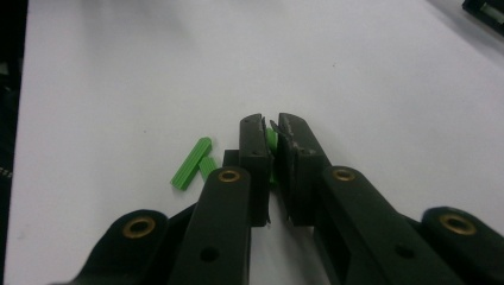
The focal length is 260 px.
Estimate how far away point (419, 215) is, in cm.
9.1
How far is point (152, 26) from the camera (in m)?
0.167
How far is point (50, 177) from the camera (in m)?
0.124
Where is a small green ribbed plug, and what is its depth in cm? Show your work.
Position in the image: (186, 172)
Edges: (176, 188), (208, 138)
Size in pixels = √((208 - 176)² + (188 - 138)²) = 59 px
Real size ≈ 2.5 cm
Depth = focal length × real size / size in pixels = 260 × 2.5 / 59 = 11.0 cm
